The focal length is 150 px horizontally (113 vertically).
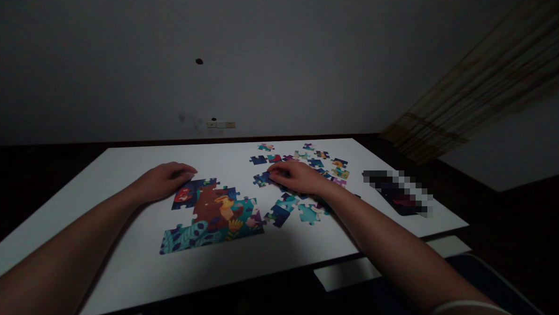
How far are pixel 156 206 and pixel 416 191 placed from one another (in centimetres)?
61.9

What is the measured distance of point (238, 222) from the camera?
0.970ft

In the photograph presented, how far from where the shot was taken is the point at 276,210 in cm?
33.1

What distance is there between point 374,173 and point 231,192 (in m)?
0.419

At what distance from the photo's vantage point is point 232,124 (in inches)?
54.00

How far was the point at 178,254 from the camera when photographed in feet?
0.788

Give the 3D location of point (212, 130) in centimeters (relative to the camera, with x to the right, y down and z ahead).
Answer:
(-63.5, -33.3, 132.5)

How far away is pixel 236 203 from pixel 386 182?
0.404 m

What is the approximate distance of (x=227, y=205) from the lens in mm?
322

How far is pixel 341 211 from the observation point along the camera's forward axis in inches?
11.95

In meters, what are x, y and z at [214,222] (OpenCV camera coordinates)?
(-0.132, 0.172, 0.290)

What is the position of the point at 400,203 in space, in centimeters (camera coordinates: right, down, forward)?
(29.8, 14.8, 38.6)

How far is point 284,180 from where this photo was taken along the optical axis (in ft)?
1.114

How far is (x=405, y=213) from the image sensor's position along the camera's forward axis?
1.219 feet

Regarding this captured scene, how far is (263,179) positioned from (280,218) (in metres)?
0.128

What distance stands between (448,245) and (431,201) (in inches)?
19.43

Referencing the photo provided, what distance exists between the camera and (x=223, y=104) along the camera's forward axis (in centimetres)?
128.8
